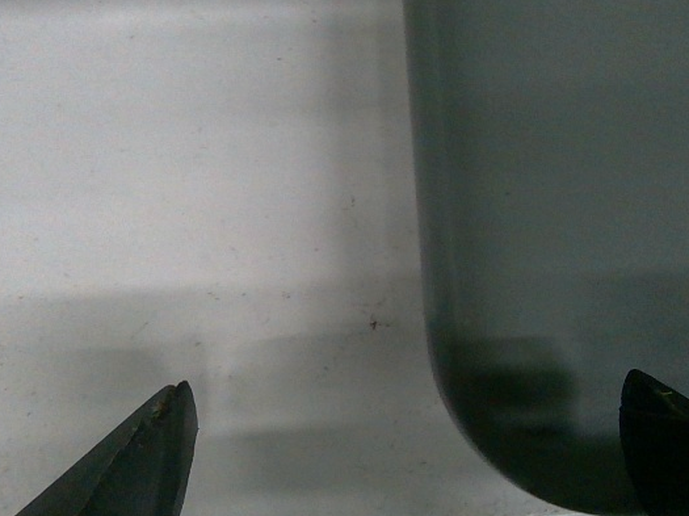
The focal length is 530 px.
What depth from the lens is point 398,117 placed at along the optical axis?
12.3 cm

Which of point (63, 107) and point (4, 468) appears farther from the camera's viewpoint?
point (63, 107)

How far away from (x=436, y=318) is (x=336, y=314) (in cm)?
2.2

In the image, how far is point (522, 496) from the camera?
0.106 meters

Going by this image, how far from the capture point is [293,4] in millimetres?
139

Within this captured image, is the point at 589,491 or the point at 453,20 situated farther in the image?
the point at 453,20

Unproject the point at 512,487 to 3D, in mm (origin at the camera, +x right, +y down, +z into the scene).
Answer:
(35, 47, 106)

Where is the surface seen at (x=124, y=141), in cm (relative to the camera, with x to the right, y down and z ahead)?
(-5.3, -2.8, 12.9)

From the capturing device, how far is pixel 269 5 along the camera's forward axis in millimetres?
138

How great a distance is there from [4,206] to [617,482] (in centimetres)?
14.6

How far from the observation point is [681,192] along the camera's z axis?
0.123 m

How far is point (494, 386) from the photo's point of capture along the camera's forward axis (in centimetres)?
11.1

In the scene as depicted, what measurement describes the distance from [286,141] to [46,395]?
0.078 metres

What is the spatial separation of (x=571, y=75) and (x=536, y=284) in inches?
2.18

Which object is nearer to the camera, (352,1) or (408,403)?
(408,403)

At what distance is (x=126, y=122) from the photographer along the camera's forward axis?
13.0cm

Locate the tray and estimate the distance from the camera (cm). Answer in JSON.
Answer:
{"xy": [579, 189], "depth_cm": 12.2}

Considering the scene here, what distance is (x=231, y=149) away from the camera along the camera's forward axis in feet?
0.422
